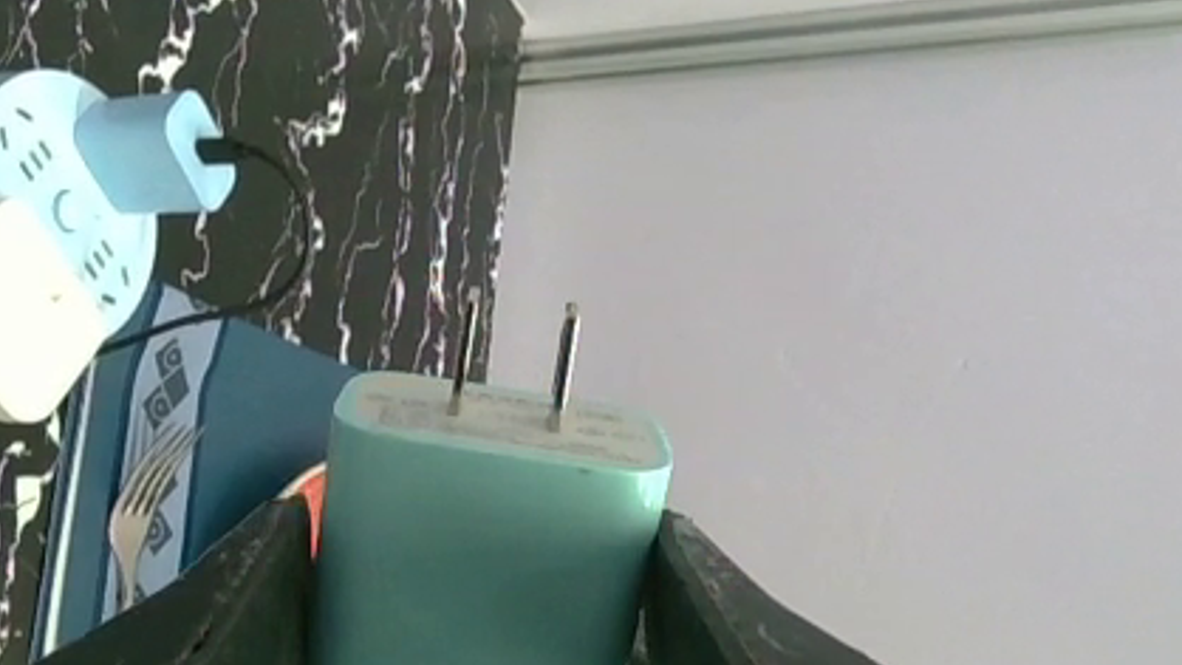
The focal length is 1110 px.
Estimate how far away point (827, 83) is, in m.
0.841
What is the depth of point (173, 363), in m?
0.494
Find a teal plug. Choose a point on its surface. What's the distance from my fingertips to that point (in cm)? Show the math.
Where the fingertips would meet: pixel (481, 541), depth ≈ 14.9 cm
Teal plug: pixel (487, 513), depth ≈ 13.0 cm
Forward = object depth - fingertip depth = 13.0 - 14.9 = -1.9 cm
Right of the fingertips ≈ 0.1 cm
Down from the fingertips ≈ -0.6 cm
Distance = sqrt(forward^2 + right^2 + down^2) = sqrt((-1.9)^2 + 0.1^2 + (-0.6)^2) = 2.0 cm
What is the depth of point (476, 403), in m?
0.140
